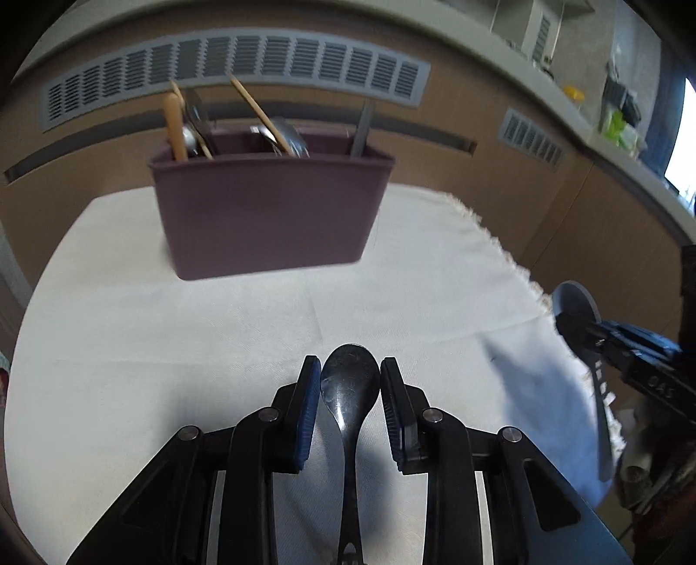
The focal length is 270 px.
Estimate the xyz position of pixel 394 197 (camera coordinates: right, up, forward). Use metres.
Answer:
(0.069, 0.147, 0.387)

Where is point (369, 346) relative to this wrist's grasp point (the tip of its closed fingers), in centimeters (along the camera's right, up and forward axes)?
(1.6, -0.5, 6.7)

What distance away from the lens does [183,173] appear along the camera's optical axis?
0.442ft

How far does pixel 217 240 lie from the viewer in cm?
18.3

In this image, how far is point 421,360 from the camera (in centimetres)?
19.9

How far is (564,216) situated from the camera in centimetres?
57.0

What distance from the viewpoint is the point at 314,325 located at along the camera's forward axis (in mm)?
200

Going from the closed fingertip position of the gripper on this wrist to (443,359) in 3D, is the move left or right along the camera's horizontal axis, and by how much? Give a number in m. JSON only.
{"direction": "right", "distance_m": 0.077}

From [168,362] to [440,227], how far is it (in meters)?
0.35

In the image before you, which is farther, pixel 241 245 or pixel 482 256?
pixel 482 256

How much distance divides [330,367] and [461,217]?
1.180 ft

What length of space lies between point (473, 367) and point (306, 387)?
16.0cm

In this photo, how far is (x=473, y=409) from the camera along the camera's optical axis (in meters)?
0.18

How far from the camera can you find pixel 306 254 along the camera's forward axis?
0.753 feet

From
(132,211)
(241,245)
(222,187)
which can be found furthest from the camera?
(132,211)

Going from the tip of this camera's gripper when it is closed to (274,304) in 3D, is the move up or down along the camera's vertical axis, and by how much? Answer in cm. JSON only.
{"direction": "up", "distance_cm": 2.6}

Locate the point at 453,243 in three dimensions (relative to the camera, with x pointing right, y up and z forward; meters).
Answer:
(0.138, 0.067, 0.330)

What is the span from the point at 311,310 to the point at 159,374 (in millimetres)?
126

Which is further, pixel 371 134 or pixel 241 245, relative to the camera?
pixel 371 134

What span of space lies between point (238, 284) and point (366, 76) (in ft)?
1.04

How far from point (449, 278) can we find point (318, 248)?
14.6cm

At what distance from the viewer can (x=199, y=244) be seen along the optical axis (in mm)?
178

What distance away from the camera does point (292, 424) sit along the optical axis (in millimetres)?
81

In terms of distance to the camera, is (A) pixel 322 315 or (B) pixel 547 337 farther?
(B) pixel 547 337

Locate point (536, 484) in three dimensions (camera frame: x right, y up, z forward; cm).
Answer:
(5.4, -5.5, 4.8)

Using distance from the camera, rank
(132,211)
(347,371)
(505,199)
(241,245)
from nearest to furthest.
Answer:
(347,371)
(241,245)
(132,211)
(505,199)

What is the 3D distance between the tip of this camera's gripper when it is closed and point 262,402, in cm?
6.6
